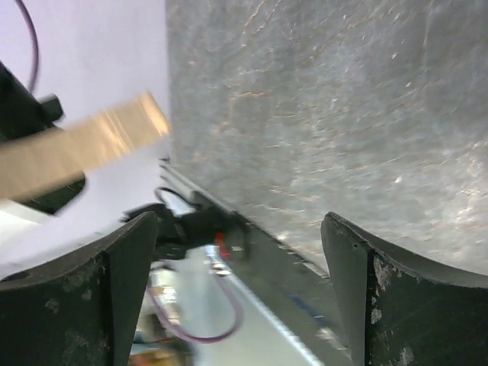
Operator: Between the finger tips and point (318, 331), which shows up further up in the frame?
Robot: The finger tips are further up in the frame.
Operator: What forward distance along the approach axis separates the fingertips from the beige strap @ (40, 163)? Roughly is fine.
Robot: Projected onto the approach axis, the distance from the fingertips to the beige strap @ (40, 163) comes to 4 centimeters.
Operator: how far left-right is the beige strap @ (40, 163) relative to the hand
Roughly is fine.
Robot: The lateral shift required before the jaws line up with the beige strap @ (40, 163) is 12 centimeters to the left.
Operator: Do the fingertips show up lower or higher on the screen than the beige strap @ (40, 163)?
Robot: In the 2D image, the fingertips appear lower than the beige strap @ (40, 163).
